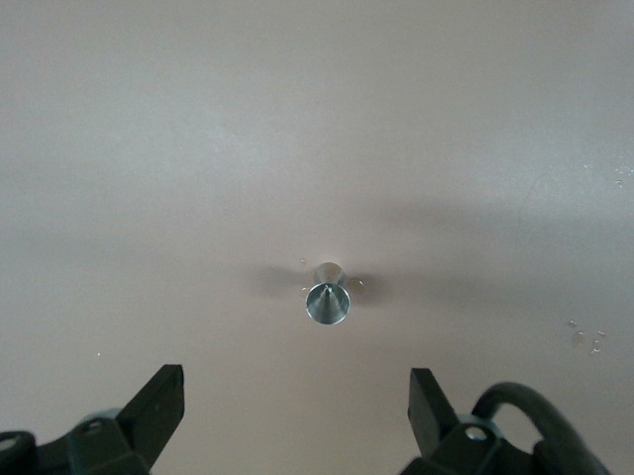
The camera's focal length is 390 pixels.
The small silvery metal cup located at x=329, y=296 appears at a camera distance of 431 mm.
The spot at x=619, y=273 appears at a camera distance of 517 mm.
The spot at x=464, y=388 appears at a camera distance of 550 mm.
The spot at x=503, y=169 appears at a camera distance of 501 mm.
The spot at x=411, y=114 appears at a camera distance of 494 mm.
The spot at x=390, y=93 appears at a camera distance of 491 mm.
